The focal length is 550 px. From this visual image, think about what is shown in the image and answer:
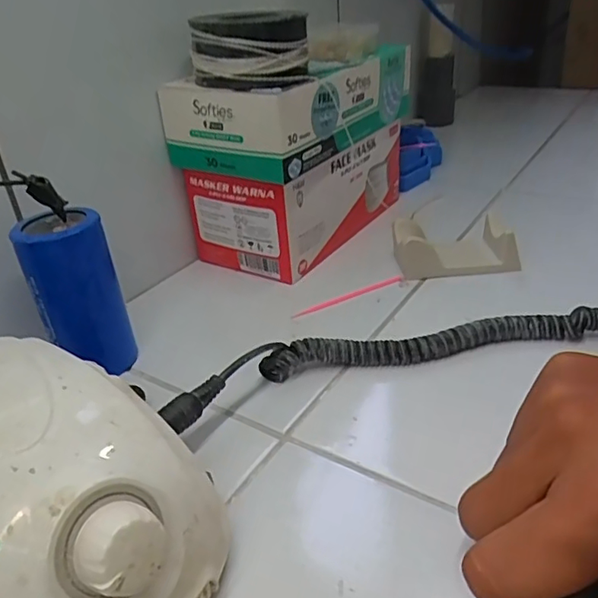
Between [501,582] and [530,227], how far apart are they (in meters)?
0.436

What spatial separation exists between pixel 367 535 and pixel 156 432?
0.349 ft

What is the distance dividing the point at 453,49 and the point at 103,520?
736 millimetres

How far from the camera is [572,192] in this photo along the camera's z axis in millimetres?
545

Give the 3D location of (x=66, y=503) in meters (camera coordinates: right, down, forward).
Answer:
(-0.077, 0.068, 0.181)

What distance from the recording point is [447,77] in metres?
0.776

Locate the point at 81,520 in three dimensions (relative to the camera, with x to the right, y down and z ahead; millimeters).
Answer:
(-72, 74, 182)

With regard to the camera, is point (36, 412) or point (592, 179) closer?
point (36, 412)

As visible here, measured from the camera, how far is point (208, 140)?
391 mm

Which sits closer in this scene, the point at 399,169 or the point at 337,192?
the point at 337,192

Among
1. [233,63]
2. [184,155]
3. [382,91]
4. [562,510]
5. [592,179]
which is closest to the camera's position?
[562,510]

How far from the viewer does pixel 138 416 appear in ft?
0.714

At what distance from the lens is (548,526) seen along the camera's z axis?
0.176 m

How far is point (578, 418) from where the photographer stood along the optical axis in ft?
0.625

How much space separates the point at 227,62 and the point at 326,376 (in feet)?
0.700

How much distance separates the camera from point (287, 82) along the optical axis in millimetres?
367

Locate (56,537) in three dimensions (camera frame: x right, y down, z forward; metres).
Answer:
(-0.078, 0.077, 0.176)

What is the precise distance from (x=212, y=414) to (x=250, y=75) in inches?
8.62

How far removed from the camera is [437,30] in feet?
2.256

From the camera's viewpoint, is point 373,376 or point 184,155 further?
point 184,155

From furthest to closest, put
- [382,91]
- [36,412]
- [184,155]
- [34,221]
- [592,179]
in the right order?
[592,179], [382,91], [184,155], [34,221], [36,412]

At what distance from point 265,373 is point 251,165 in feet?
0.485

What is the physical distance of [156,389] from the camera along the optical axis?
1.119 feet
